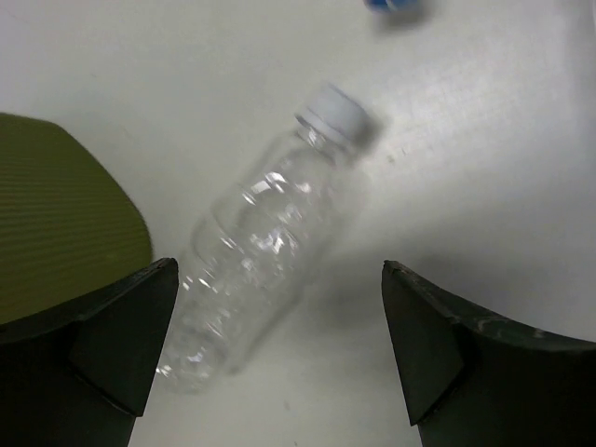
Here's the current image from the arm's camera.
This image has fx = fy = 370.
- Looking at this photo, what's the depth of the point at (128,71), in inches? Roughly is fine. Format: JSON
- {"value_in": 11}
- Looking at this photo, what's the depth of the point at (391,323), in inches? Roughly is fine. Format: JSON
- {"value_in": 5}
- Looking at this photo, what's the depth of the point at (524,226), in inches? Roughly is fine. Format: JSON
- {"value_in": 7}
- Looking at this photo, what's the depth of the point at (185,70), in inches? Roughly is fine. Format: JSON
- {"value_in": 10}
- Looking at this photo, what's the depth of the point at (243,247), in inches? Roughly is fine. Format: JSON
- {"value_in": 10}
- Looking at this photo, what's the depth of the point at (362,268), in inches? Roughly is fine. Format: JSON
- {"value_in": 9}
- I'd like the distance from the camera to the point at (140,274). (Unit: inches) Roughly is fine. Format: JSON
- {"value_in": 5}
- Say how far the point at (128,71) is from the point at (524,226). (Unit: inches) Roughly is fine. Format: JSON
- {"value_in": 11}
